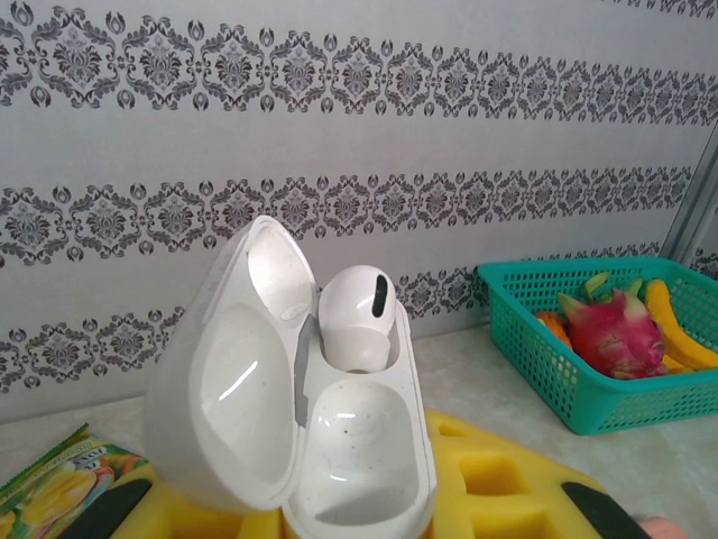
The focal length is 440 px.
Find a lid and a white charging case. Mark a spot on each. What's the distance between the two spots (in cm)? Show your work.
Lid: at (226, 401), depth ≈ 5.5 cm
White charging case: at (258, 427), depth ≈ 5.8 cm
Difference in the image plane ≈ 0.5 cm
Depth difference = 5.8 - 5.5 = 0.3 cm
Total distance = √(difference in the image plane² + depth difference²) = √(0.5² + 0.3²) = 0.6 cm
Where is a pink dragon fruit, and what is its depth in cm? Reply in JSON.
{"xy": [617, 337], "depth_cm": 51.6}
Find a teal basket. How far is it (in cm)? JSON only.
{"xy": [595, 403], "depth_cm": 44.2}
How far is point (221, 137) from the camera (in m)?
0.410
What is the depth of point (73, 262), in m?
0.404
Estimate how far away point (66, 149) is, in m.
0.364
